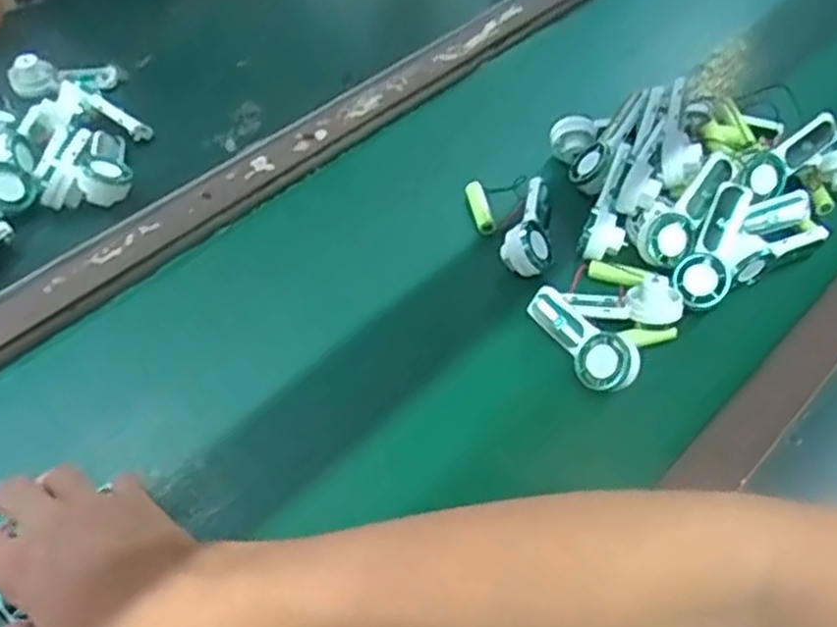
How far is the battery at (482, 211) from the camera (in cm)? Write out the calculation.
Edges: (470, 182), (489, 235)
Physical size ≈ 4.5 cm
Size in pixels = √((489 - 470)² + (235 - 182)²) = 56 px
Focal length ≈ 780 px
Depth = focal length × physical size / size in pixels = 780 × 4.5 / 56 = 62.7 cm
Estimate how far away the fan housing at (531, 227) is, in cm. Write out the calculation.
Edges: (531, 177), (536, 276)
Physical size ≈ 7.6 cm
Size in pixels = √((536 - 531)² + (276 - 177)²) = 99 px
Depth = focal length × physical size / size in pixels = 780 × 7.6 / 99 = 59.9 cm
